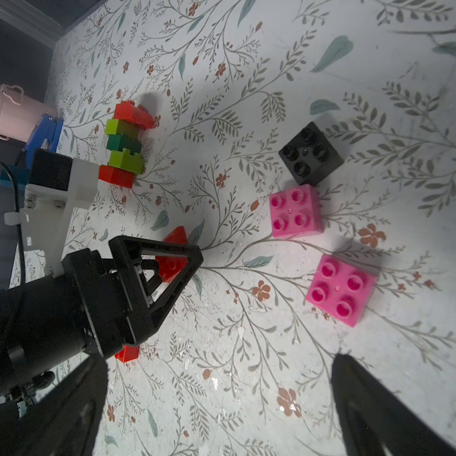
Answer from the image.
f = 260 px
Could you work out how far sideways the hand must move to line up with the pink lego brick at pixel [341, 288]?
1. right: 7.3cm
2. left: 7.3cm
1
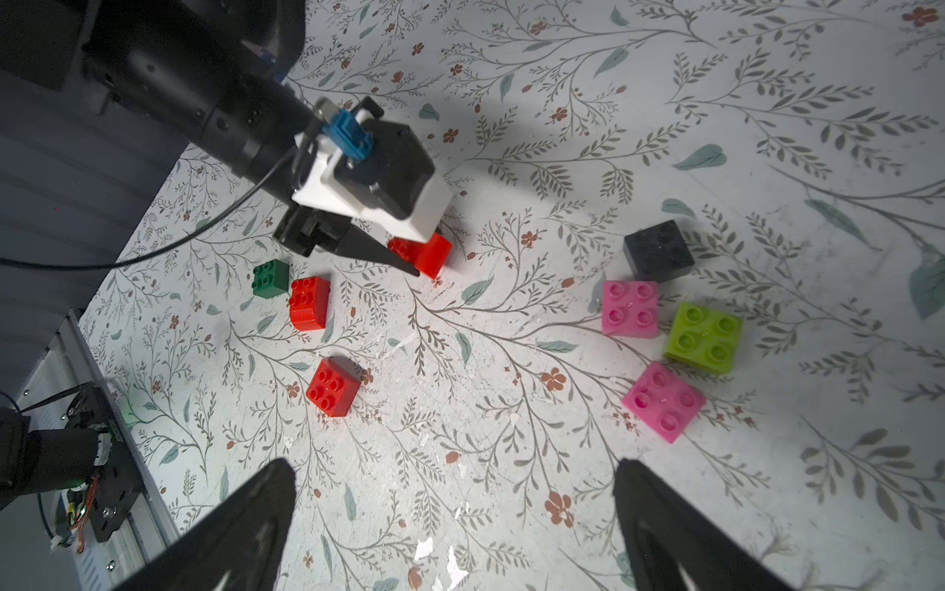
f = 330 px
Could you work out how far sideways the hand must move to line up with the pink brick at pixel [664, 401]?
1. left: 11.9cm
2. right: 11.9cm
2
